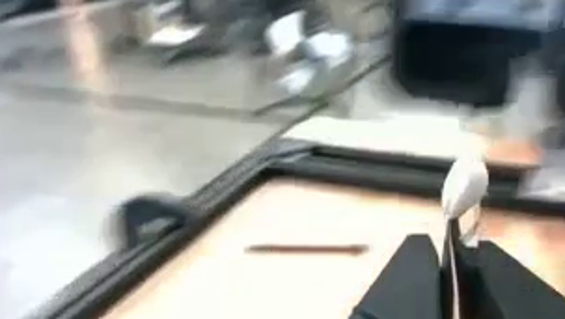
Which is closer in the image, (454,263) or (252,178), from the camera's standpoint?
(454,263)

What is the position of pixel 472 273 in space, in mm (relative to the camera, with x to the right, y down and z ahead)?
(28, 17, 87)

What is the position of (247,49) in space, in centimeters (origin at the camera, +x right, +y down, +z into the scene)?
(-23.6, -80.6, 456.1)

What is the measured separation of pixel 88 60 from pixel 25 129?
1262mm

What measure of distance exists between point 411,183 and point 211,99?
3077mm

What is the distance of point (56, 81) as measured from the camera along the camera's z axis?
4132mm

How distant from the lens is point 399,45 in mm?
179

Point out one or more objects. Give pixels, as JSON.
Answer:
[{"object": "thin brush", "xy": [459, 202]}]

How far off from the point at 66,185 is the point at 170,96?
113.1 centimetres

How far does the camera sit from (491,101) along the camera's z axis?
6.99 inches

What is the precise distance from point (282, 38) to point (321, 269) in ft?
9.597

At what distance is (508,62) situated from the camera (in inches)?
6.65

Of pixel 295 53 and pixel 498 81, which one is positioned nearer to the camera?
pixel 498 81

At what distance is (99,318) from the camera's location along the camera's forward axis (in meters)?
0.485

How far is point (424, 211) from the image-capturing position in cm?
57.9

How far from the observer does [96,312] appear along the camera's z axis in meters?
0.484

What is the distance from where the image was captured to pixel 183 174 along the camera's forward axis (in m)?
2.754
